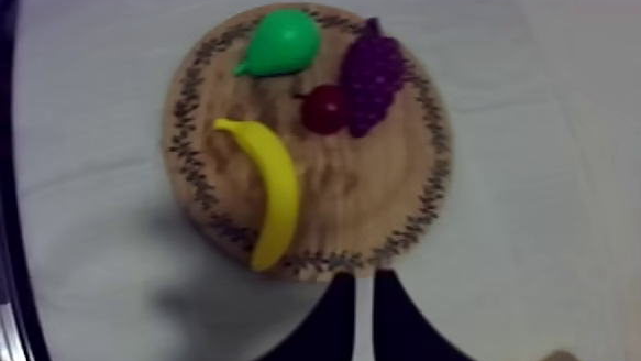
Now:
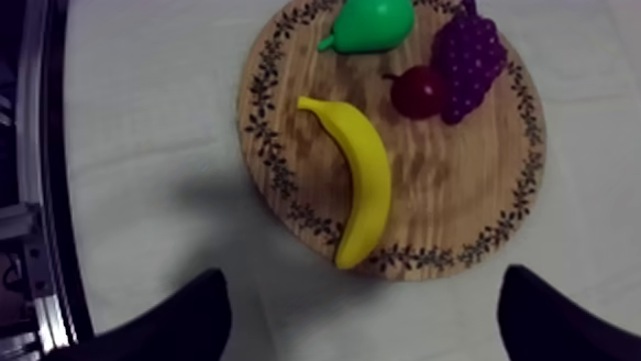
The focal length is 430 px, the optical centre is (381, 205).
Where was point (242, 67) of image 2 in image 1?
[166, 93]
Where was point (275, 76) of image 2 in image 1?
[196, 100]
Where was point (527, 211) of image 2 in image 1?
[435, 216]
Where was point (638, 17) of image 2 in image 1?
[555, 25]
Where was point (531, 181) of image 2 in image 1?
[438, 187]
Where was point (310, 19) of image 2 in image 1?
[227, 46]
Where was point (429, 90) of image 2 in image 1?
[333, 108]
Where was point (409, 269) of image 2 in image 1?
[321, 271]
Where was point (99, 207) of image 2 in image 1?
[46, 222]
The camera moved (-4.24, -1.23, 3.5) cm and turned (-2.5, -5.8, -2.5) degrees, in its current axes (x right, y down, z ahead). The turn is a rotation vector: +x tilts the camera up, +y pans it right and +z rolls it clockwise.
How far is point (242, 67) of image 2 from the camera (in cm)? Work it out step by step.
Same point in image 1: (166, 93)
Lens distortion: too large to triangulate
Estimated depth ≈ 34.9 cm
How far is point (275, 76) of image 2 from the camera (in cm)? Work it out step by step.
Same point in image 1: (196, 100)
Lens distortion: too large to triangulate
Estimated depth ≈ 35.2 cm
